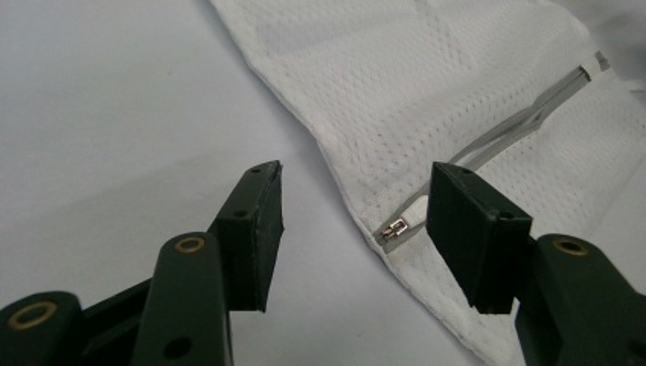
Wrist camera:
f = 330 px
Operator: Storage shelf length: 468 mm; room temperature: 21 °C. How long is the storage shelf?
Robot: 468 mm
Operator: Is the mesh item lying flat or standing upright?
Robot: It is lying flat on the surface.
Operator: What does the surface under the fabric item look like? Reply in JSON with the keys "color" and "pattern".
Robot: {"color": "white", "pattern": "plain"}
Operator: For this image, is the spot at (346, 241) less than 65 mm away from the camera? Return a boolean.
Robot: false
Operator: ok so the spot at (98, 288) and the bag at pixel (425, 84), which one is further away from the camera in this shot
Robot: The bag at pixel (425, 84), it's more distant.
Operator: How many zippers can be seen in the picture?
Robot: Just one
